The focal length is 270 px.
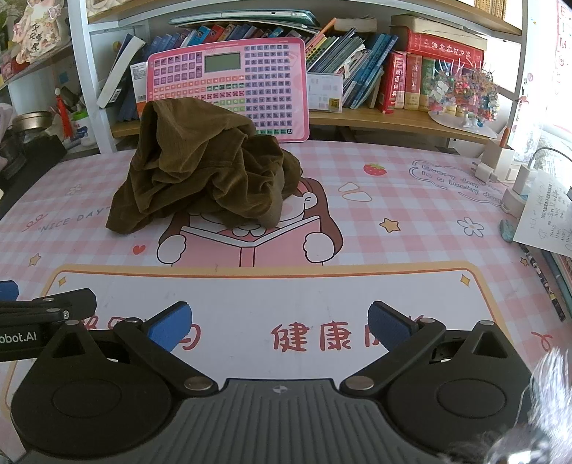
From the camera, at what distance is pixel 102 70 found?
1.447 ft

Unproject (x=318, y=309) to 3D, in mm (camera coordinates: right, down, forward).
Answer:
(28, 67, 230)

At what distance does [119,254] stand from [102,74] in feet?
1.543

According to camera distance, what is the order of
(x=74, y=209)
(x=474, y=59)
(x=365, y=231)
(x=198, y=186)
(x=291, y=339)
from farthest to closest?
1. (x=474, y=59)
2. (x=74, y=209)
3. (x=365, y=231)
4. (x=198, y=186)
5. (x=291, y=339)

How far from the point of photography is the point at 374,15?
0.477 metres

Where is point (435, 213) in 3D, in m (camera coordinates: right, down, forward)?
(0.202, -0.026, 0.331)

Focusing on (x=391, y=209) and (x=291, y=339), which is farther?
(x=391, y=209)

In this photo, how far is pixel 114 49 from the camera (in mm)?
483

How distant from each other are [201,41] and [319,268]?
508mm

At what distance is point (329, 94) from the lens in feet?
1.616

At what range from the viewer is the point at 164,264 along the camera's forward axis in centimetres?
26.8

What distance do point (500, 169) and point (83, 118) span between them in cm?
93.8

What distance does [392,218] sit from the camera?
12.76 inches

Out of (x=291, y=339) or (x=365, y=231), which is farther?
(x=365, y=231)

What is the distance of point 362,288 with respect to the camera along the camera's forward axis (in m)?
0.246

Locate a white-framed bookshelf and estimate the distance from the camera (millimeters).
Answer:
(361, 119), 500 millimeters

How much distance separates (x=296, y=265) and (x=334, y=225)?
0.076 metres

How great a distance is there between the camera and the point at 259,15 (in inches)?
14.92
